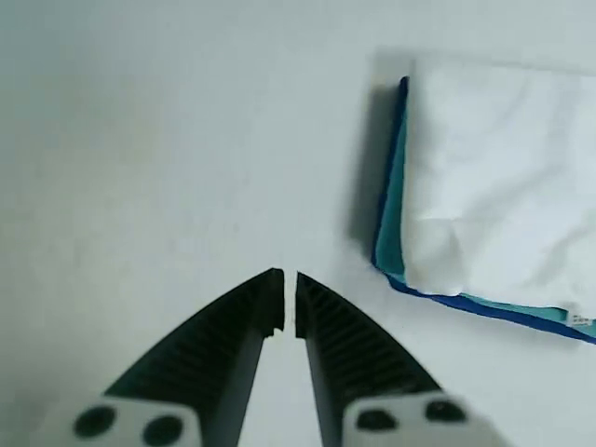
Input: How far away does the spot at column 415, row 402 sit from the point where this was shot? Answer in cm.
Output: 7.9
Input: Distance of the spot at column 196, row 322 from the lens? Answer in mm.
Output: 106
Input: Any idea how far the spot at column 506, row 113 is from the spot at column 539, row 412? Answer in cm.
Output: 20.6
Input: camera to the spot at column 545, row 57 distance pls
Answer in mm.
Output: 288
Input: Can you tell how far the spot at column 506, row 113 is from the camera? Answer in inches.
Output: 10.0
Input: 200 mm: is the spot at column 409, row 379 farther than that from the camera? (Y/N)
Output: N.
